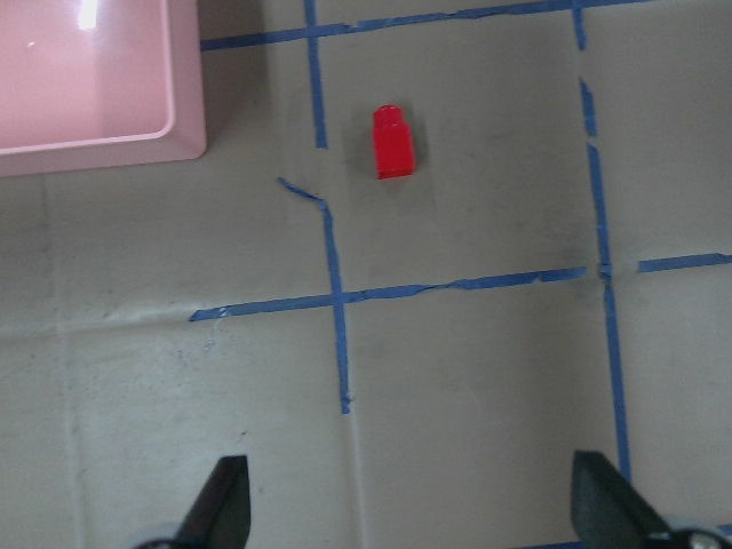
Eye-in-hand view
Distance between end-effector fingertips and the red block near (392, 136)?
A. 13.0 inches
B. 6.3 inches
A.
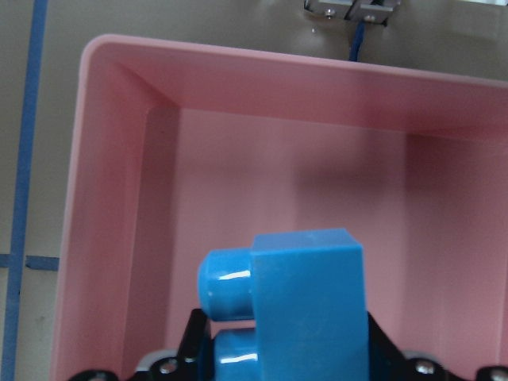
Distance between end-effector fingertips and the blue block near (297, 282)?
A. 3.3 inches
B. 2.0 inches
B.
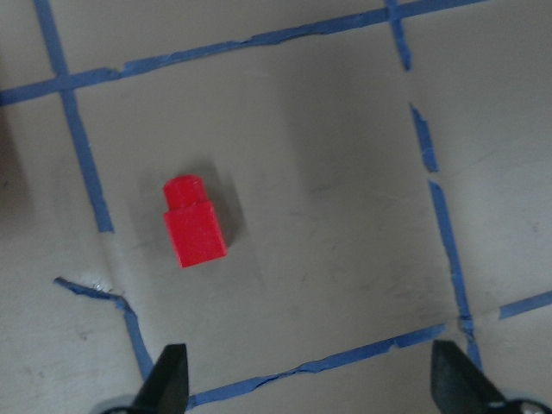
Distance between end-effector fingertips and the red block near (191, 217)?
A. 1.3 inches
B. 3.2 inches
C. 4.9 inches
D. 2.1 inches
C.
